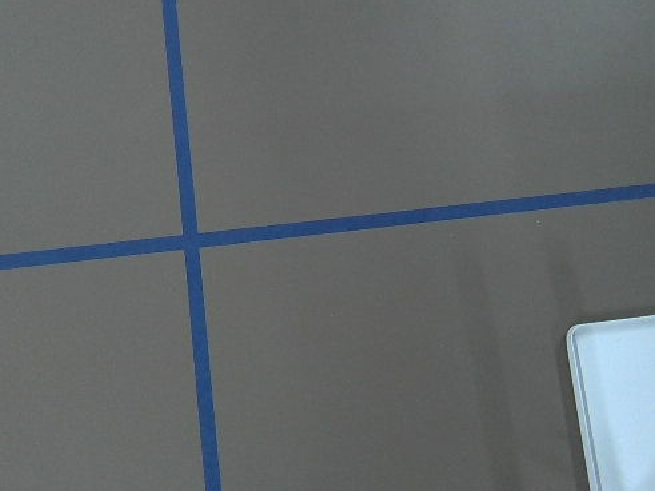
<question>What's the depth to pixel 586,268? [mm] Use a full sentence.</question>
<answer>The distance from the camera to pixel 586,268 is 440 millimeters.</answer>
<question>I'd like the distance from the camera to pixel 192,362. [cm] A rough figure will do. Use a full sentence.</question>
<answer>In this image, the depth of pixel 192,362 is roughly 41 centimeters.</answer>
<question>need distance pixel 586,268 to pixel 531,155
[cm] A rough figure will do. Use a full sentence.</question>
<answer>The Euclidean distance from pixel 586,268 to pixel 531,155 measures 9 centimeters.</answer>
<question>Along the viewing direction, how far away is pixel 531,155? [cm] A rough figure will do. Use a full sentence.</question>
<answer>Pixel 531,155 has a depth from the camera of 45 centimeters.</answer>
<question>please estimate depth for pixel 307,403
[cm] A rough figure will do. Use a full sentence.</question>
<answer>Pixel 307,403 has a depth from the camera of 41 centimeters.</answer>
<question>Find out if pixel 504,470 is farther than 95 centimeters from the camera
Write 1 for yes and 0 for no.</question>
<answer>0</answer>
